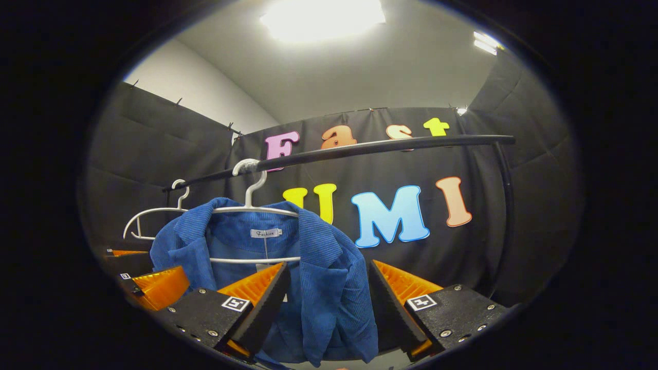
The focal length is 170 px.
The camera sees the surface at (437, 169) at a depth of 72.1 cm.
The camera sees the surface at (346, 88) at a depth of 194.1 cm.
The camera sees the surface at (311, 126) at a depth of 107.3 cm.
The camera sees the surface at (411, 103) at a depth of 206.9 cm.
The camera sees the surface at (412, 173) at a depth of 75.8 cm.
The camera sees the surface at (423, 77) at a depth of 146.3 cm.
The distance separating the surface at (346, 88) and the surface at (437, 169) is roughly 197.4 cm.
